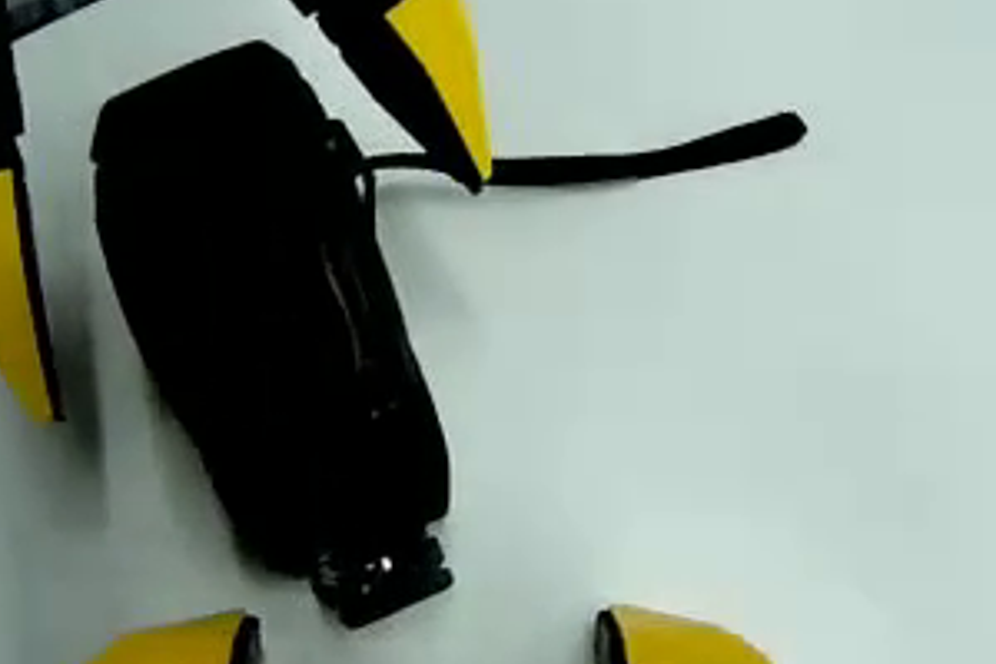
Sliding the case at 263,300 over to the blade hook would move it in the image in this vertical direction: down.
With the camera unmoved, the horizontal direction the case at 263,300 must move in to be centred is right.
